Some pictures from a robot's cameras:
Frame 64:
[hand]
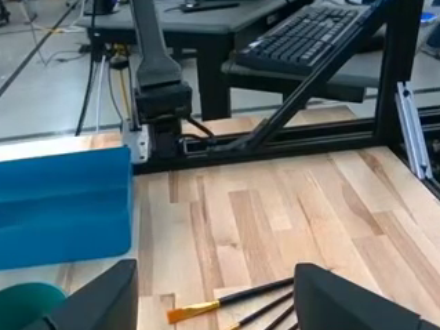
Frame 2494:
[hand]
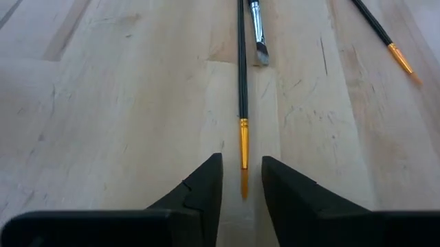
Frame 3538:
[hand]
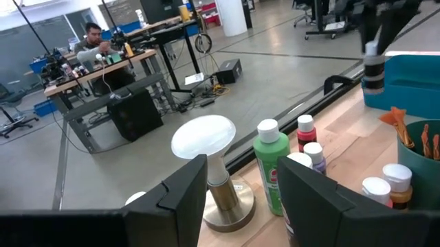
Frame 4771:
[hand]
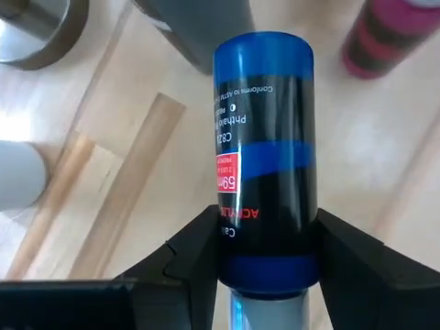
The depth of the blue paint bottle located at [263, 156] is 8 centimeters.
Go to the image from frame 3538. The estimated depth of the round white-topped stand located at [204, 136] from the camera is 30 centimeters.
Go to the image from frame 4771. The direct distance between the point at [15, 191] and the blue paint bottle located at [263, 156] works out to 19 centimeters.
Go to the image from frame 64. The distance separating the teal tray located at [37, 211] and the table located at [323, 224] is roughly 41 centimeters.
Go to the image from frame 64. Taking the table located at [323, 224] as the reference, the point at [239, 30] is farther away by 41 centimeters.
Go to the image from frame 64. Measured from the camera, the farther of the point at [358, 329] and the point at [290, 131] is the point at [290, 131].
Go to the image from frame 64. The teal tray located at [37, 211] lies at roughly 65 centimeters from the camera.
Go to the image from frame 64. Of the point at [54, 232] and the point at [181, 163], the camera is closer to the point at [54, 232].
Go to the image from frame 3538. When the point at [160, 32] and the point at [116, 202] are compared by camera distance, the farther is the point at [160, 32].
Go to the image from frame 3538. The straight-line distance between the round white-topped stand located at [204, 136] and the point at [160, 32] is 304 centimeters.
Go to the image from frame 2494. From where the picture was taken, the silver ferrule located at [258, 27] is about 12 centimeters away.
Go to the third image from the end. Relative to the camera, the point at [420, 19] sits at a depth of 15 centimeters.
